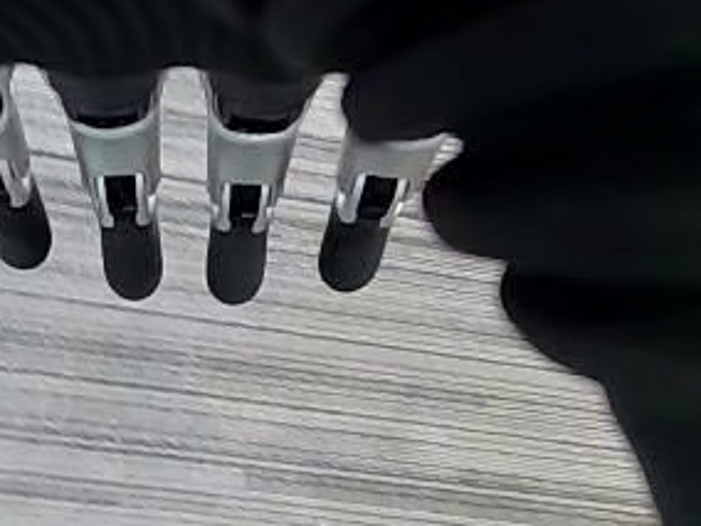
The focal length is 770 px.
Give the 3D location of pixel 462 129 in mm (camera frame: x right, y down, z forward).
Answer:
(9, -11, 69)

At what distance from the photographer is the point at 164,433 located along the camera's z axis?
1.797 feet

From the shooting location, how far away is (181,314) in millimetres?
574

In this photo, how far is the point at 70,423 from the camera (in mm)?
526

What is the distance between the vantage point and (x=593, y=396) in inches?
26.97

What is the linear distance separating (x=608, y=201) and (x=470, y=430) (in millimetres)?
592

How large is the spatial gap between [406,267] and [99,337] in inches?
9.98

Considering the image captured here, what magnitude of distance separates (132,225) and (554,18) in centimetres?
12.6

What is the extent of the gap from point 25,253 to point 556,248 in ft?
0.43

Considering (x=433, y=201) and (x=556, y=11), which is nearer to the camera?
(x=556, y=11)

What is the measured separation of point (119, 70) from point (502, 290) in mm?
49

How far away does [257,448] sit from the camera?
571 mm

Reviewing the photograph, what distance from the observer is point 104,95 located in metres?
0.12

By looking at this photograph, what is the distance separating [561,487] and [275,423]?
24.5 cm

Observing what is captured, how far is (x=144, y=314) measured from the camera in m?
0.56

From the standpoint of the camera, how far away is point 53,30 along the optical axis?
0.08 metres

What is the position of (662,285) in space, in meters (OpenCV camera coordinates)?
(0.025, 0.002, 0.070)

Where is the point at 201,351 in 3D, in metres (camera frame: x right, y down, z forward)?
(-0.114, 0.066, 0.573)

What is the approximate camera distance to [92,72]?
0.09 m
